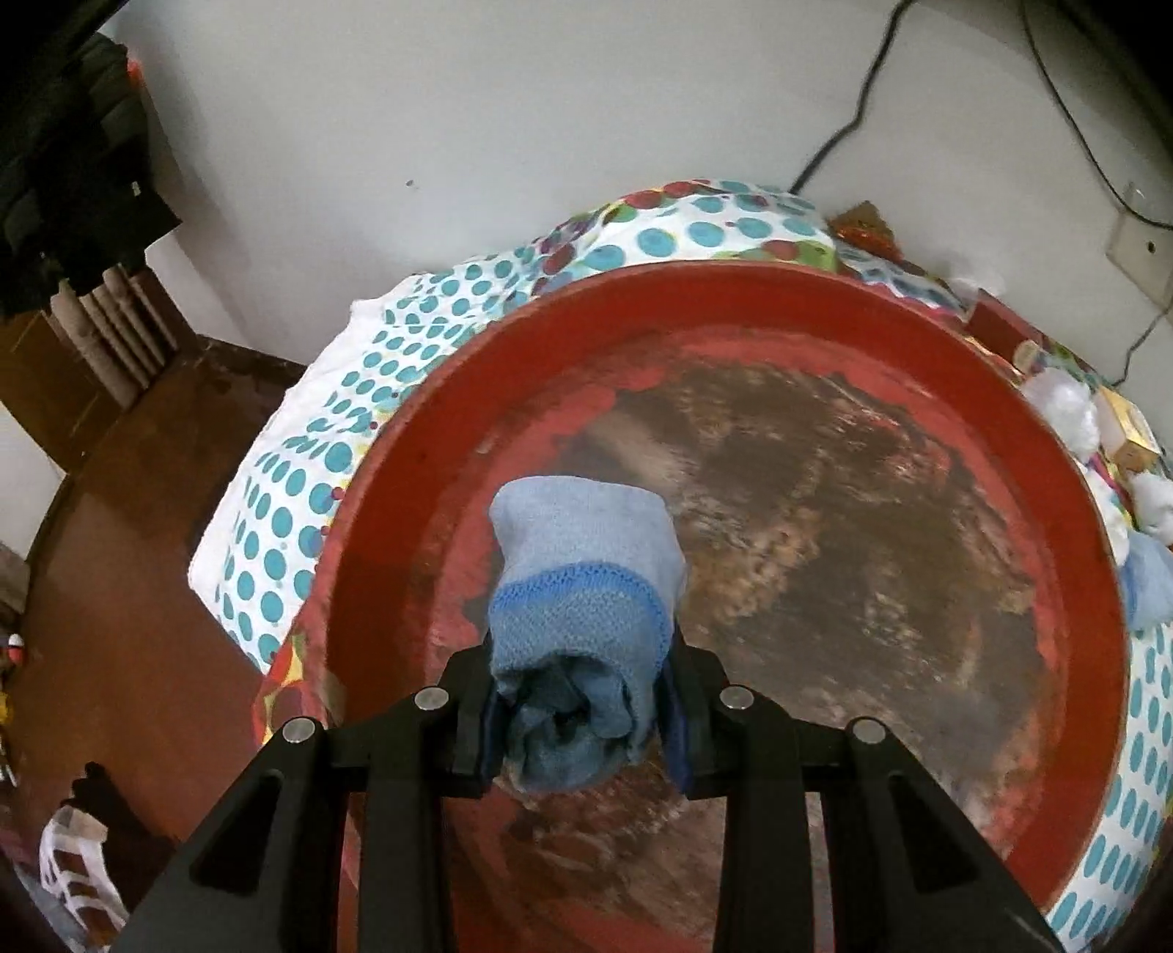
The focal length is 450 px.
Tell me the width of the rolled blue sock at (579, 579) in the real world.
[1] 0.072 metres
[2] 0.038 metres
2
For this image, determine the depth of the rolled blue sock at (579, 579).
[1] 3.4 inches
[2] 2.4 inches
1
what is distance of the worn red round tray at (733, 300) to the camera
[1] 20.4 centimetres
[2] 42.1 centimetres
1
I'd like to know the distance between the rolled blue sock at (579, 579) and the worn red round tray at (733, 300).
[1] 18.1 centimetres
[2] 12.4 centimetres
1
